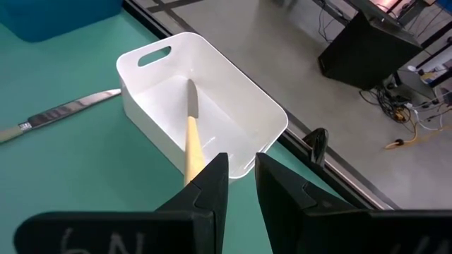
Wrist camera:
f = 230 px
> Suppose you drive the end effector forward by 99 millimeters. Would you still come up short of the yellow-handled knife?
Yes
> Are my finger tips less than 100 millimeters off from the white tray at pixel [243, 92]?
No
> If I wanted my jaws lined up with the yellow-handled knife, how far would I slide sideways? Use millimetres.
About 49 millimeters left.
